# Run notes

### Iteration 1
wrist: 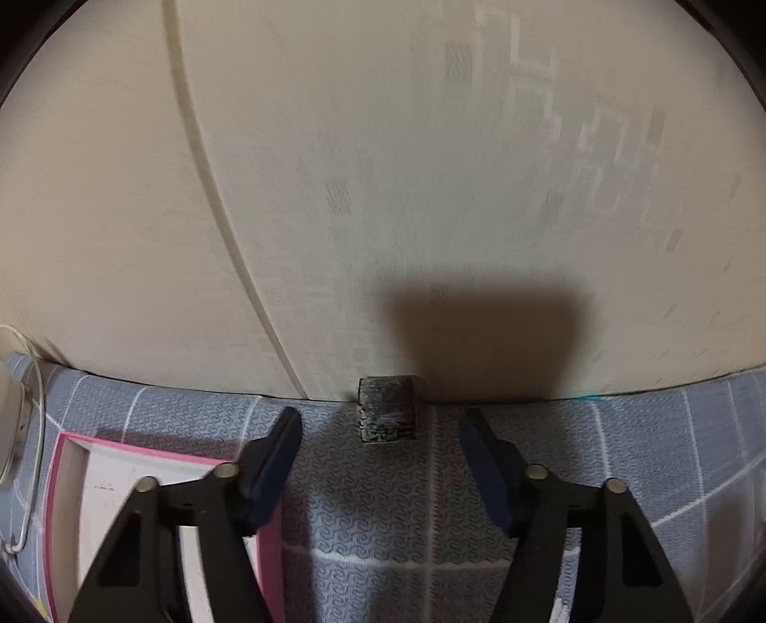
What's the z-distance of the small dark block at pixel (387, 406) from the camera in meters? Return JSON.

{"value_m": 0.125}


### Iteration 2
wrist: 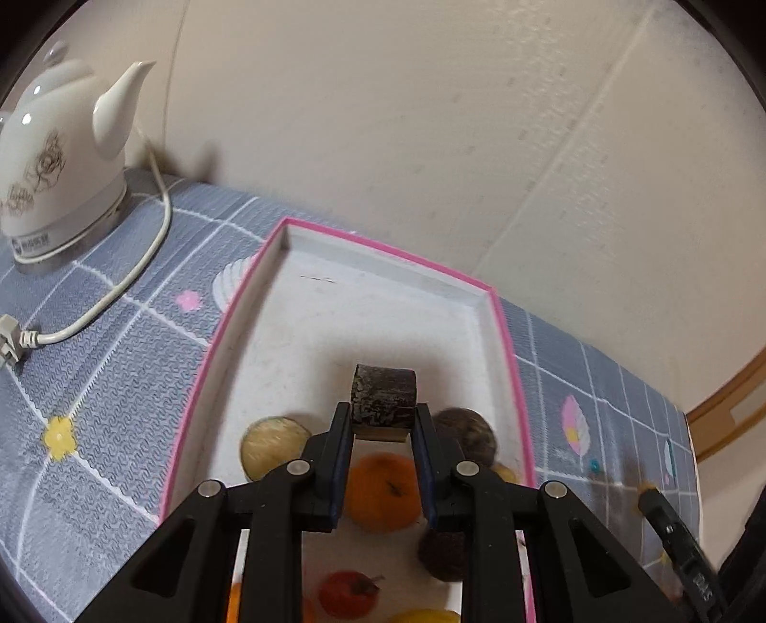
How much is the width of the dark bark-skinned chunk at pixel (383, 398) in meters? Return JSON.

{"value_m": 0.025}

